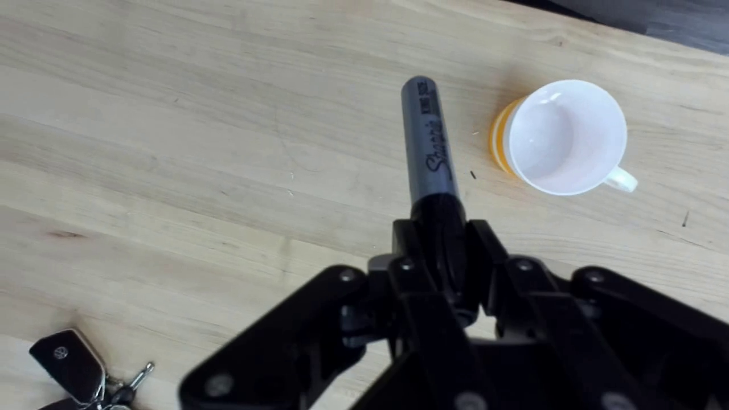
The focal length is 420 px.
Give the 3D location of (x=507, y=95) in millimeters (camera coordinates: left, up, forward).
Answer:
(-116, 91, 344)

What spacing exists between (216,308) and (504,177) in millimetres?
285

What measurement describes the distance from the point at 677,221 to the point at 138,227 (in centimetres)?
46.9

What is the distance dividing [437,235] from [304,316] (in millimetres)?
76

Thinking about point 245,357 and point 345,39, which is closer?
point 245,357

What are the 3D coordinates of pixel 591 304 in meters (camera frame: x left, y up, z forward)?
(-0.061, -0.027, 0.114)

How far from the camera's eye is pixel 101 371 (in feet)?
1.299

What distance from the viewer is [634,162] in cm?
34.5

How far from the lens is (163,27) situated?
355 millimetres

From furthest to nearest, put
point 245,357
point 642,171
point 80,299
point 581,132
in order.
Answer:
point 80,299, point 642,171, point 581,132, point 245,357

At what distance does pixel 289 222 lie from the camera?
372 mm

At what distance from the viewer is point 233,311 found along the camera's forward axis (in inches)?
15.30

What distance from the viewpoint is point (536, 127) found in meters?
0.336

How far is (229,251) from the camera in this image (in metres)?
0.380

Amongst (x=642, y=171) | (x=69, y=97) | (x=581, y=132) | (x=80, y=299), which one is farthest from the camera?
(x=80, y=299)

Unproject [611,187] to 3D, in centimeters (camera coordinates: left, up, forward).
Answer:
(-20.4, 1.6, 34.9)

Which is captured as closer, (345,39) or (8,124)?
(345,39)

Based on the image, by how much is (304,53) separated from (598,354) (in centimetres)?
32.5

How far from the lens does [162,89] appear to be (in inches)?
14.27

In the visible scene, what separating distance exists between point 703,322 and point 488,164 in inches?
10.24

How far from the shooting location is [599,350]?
0.278ft

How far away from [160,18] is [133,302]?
25.7cm

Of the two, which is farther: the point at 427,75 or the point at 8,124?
the point at 8,124
